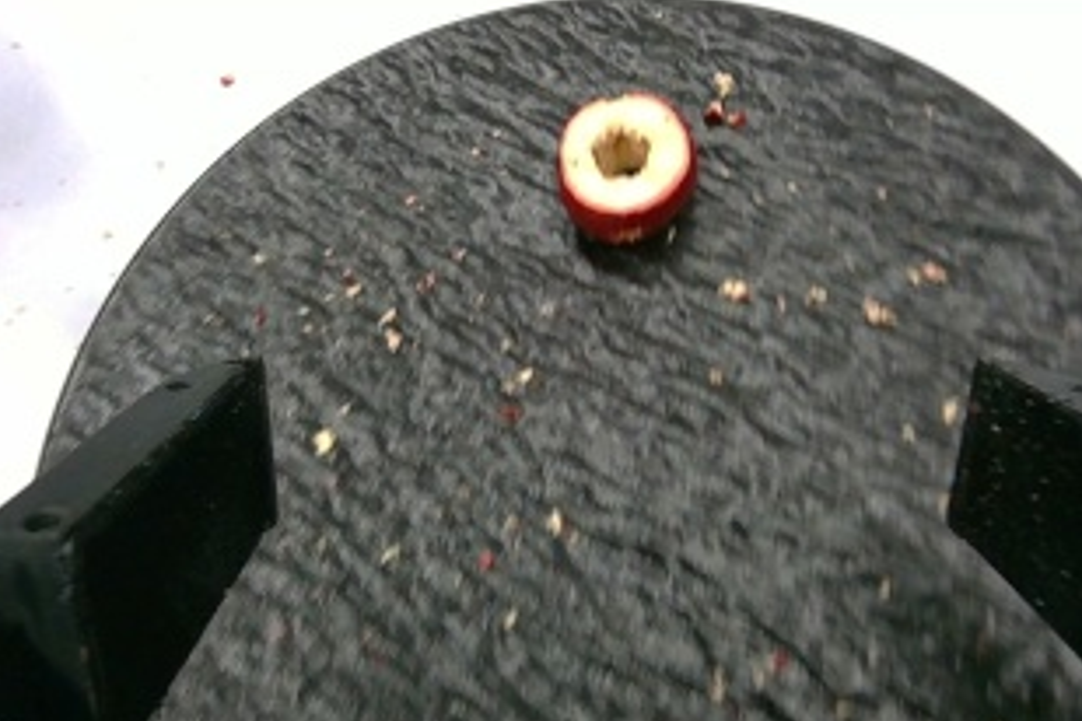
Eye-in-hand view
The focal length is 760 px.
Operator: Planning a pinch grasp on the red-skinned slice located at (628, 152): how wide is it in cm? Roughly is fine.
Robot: about 3 centimeters
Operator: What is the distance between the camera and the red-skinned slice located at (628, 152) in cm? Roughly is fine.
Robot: about 16 centimeters
